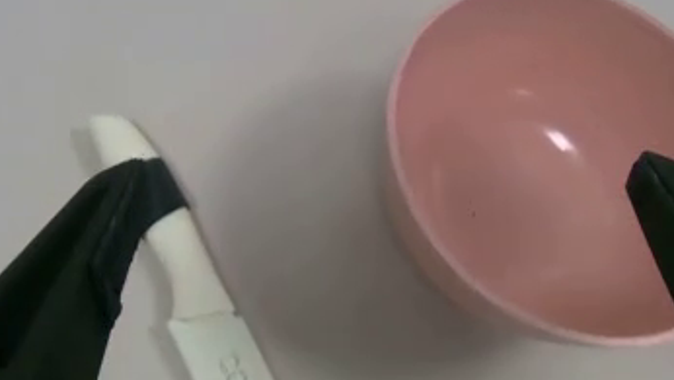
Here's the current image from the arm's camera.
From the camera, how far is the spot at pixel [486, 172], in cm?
31.7 centimeters
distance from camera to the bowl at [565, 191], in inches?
12.1 inches
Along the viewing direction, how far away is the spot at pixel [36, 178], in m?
0.283 meters
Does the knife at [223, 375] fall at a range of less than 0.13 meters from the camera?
no
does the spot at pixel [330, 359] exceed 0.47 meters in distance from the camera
no
